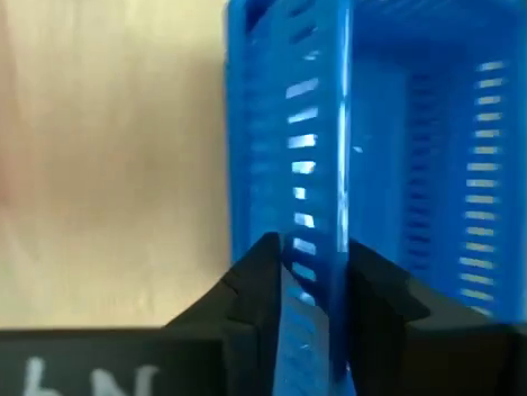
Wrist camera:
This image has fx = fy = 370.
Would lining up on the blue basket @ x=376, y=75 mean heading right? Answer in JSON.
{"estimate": true}
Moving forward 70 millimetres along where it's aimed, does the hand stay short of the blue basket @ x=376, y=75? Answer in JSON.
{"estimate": true}
